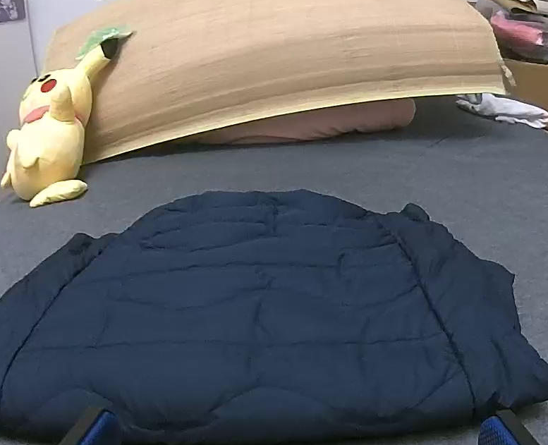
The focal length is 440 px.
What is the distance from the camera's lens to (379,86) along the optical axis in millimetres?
772

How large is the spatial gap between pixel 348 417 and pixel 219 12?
2.589ft

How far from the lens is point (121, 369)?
0.25m

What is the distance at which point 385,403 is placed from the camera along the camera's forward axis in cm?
22.2

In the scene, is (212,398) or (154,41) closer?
(212,398)

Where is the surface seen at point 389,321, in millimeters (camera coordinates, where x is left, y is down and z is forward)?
(-77, 65, 278)

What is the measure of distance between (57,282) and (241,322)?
184mm

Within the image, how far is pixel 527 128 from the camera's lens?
101.2 cm

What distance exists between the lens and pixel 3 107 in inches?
57.27

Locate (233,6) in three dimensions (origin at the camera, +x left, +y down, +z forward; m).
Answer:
(0.083, -0.430, 0.787)

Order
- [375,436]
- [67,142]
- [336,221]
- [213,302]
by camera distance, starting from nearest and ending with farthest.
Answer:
[375,436] < [213,302] < [336,221] < [67,142]

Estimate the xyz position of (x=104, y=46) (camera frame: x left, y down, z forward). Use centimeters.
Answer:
(34.1, -36.1, 78.2)

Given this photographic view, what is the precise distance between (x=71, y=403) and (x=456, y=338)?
245 mm

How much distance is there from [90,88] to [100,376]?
2.269ft

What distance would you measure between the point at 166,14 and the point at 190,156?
0.32 m

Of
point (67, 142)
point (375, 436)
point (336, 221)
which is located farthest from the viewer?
point (67, 142)

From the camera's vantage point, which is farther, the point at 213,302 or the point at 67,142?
the point at 67,142

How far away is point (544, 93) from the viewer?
1.29 m

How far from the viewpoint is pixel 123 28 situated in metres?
0.83

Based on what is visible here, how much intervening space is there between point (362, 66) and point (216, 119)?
0.29 meters

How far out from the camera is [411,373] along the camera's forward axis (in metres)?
0.23

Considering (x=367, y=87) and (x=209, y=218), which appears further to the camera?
(x=367, y=87)

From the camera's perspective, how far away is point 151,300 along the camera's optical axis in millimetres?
318
